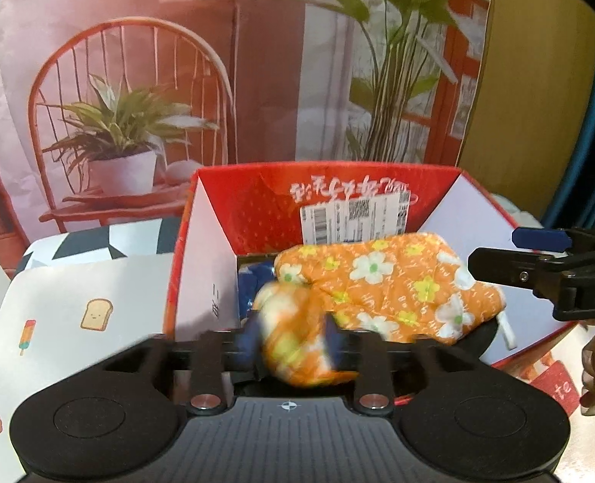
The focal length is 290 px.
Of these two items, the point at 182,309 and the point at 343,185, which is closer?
the point at 182,309

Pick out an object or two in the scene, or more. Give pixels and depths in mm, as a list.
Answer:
- orange floral quilted cloth (391, 282): 223 mm
- red cardboard box (257, 205): 291 mm

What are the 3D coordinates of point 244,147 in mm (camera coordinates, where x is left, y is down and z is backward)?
(96, -174, -500)

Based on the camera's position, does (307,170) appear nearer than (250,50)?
Yes

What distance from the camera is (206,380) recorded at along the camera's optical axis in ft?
0.22

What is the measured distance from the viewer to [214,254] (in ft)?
0.81

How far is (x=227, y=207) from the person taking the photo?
0.28 metres

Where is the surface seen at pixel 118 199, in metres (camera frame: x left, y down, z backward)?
(0.358, -0.086, -0.490)

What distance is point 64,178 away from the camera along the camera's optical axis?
1.380 ft

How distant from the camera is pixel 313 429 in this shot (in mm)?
50

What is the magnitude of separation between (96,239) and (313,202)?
33.9 cm

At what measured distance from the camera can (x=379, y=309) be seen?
210 millimetres

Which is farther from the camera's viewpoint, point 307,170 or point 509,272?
point 307,170

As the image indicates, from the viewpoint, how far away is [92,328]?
25.2 centimetres

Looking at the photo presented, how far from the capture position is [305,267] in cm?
25.2

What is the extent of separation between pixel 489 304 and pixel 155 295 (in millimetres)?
334

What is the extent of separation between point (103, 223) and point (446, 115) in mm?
778

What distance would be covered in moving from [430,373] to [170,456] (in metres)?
0.07
